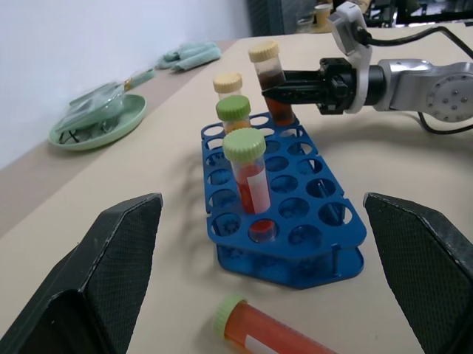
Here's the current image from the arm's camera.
[request] The green cap @ (245, 144) width?
[reply] From the image, the width of the green cap @ (245, 144) is estimated at 3.2 centimeters.
[request] How much distance separates the camera from the green cap @ (245, 144)?
[reply] The scene depth at the green cap @ (245, 144) is 22.0 centimeters.
